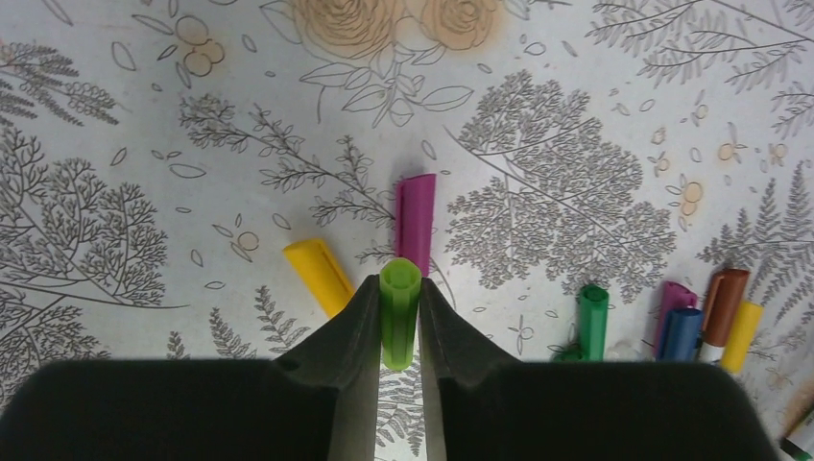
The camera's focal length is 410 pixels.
[request] how far do the fingers have to go forward to get to the purple cap located at [416, 223]
Report lengths in cm. A rough figure will do.
[reply] 2 centimetres.
[request] Which side of the fingers is the yellow cap located at [320, 277] on, and how far over? Report lengths in cm. A rough figure will do.
[reply] 3 centimetres to the left.
[request] How far is it, along the gripper's heading, from the fingertips to the patterned table cover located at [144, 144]? Report lengths in cm. A rough figure will do.
[reply] 3 centimetres.
[request] Hey, is the light-green cap located at [400, 312] within 1 centimetre of your fingertips right now? Write 1 for yes and 0 for no.
[reply] 0
[request] Does the patterned table cover appear on the left or right relative to the tool tip?
[reply] Left.
